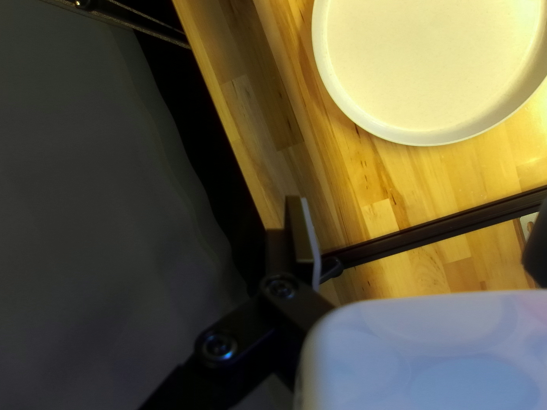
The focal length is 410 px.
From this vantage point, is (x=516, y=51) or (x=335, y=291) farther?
(x=335, y=291)

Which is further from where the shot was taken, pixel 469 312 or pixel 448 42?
pixel 448 42

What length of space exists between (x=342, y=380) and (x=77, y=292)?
0.376 m

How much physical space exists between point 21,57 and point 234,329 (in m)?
0.442

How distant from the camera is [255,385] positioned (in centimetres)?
10.1

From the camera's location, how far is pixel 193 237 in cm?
58.3

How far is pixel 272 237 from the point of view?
0.132 meters

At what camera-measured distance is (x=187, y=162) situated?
625 mm

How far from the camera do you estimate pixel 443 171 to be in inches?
18.81

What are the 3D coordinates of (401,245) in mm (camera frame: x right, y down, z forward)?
(156, 50, 502)

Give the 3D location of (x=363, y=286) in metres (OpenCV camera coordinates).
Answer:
(0.115, 0.104, 0.524)

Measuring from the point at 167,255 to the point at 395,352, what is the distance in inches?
18.77

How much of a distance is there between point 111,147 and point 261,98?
193mm

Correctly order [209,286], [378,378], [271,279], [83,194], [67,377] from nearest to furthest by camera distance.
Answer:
1. [378,378]
2. [271,279]
3. [67,377]
4. [83,194]
5. [209,286]

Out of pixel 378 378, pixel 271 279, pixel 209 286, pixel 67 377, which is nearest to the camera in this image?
pixel 378 378

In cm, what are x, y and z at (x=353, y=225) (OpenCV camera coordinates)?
(9.8, 2.6, 50.5)

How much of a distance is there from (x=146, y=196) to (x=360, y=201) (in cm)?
26.9

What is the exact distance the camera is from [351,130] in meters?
0.474

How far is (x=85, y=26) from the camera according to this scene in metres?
0.512

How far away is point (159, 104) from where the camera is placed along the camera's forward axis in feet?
1.997

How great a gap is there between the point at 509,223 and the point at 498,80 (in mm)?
164

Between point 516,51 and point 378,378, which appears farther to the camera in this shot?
point 516,51

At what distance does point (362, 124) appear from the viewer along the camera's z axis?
0.456 m
